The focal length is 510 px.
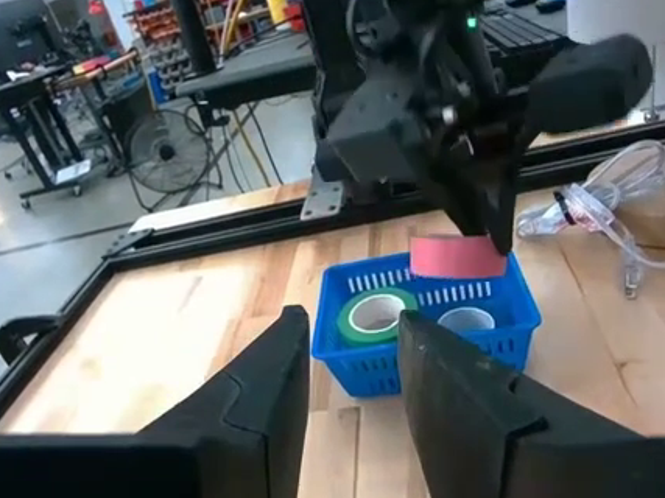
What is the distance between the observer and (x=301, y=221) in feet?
2.06

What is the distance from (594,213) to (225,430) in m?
0.46

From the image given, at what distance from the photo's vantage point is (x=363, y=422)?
0.38 m

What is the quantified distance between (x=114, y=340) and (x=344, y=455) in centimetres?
31.1

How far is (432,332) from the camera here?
0.305 ft

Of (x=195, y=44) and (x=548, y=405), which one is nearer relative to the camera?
(x=548, y=405)

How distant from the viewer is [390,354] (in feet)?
1.16

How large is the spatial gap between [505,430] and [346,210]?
0.56m

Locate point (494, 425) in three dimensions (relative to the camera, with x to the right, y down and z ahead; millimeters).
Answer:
(20, 22, 63)

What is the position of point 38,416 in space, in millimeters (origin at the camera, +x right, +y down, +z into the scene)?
(-277, 158, 460)

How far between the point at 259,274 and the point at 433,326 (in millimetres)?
505

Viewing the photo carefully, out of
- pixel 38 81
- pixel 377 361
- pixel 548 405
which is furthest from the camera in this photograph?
pixel 38 81

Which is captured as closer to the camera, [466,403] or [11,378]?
[466,403]

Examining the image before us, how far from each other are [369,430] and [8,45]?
438.6cm

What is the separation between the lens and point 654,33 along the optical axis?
0.38 meters

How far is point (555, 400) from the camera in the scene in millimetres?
68

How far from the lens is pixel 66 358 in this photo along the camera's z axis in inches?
21.02

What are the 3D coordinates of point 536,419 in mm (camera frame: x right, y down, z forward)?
(25, 21, 63)

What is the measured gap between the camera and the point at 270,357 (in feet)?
0.26

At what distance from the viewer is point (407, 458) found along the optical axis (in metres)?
0.34

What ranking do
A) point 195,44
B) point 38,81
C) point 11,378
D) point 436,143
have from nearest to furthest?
point 436,143 < point 11,378 < point 195,44 < point 38,81

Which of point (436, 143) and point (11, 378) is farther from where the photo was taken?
point (11, 378)

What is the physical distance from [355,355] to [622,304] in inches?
8.64
